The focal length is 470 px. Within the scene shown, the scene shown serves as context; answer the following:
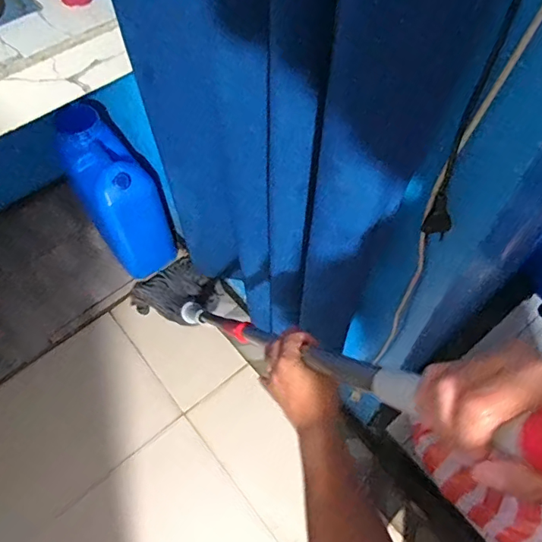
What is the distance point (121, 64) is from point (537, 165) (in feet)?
2.909

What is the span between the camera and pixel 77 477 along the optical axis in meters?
1.411

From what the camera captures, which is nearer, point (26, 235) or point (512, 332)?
point (512, 332)

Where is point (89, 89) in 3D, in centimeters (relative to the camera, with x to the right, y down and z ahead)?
(-33.2, -33.2, 86.9)

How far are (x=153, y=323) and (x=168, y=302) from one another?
0.277ft

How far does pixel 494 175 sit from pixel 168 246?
93.5cm

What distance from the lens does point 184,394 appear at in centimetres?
133.9

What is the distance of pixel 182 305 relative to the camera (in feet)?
4.593

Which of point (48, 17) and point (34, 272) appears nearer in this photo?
point (48, 17)

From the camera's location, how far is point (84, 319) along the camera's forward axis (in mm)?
1464

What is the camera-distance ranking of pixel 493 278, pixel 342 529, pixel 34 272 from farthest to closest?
1. pixel 34 272
2. pixel 493 278
3. pixel 342 529

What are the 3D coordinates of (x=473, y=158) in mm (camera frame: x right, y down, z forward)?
(457, -255, 1069)

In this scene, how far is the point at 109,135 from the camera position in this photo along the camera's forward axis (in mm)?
1290

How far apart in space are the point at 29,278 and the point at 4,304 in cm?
10.7

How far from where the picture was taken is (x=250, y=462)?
1245mm

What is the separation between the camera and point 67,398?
1.428 m

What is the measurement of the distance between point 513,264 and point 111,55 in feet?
3.293

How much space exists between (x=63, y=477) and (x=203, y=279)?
71.5cm

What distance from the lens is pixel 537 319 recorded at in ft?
3.893

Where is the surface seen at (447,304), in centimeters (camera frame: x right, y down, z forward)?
(45.3, 8.7, 121.5)

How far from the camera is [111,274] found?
1.664 m

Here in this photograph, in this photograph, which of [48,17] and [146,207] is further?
[146,207]

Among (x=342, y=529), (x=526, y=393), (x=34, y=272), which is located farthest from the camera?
(x=34, y=272)
